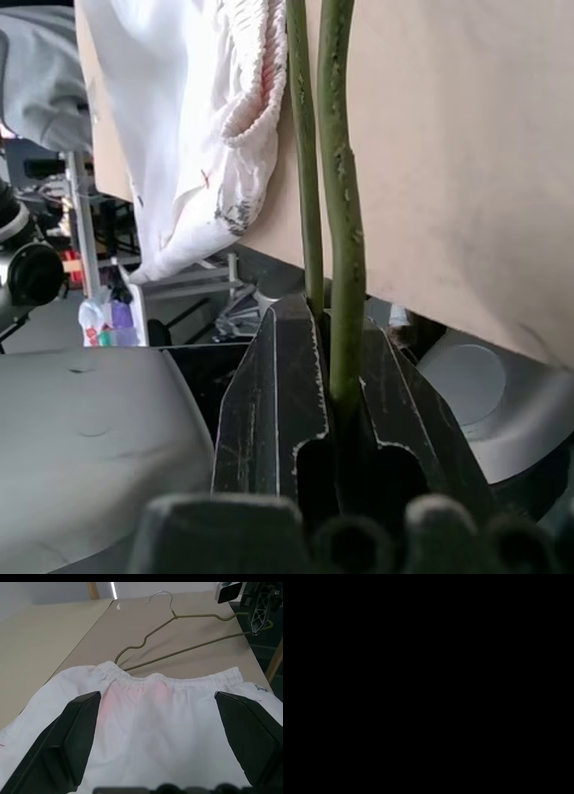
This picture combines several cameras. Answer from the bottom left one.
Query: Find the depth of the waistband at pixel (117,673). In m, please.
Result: 0.297
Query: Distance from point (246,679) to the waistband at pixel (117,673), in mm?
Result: 208
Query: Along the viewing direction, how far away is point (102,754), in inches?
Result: 7.5
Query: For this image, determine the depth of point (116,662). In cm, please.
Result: 35.0
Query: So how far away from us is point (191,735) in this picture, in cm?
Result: 19.8
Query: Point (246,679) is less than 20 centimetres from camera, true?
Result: no
